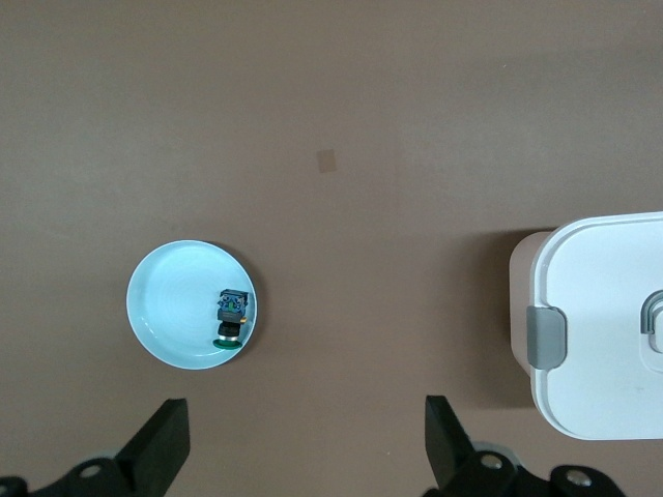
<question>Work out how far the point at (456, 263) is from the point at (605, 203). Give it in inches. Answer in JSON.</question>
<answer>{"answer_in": 8.5}</answer>
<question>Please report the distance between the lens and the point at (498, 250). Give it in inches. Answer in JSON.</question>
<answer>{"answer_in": 21.7}</answer>
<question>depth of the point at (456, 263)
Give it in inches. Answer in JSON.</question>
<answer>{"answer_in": 21.9}</answer>
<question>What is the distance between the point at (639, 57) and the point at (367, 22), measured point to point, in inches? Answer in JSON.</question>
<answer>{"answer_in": 14.1}</answer>
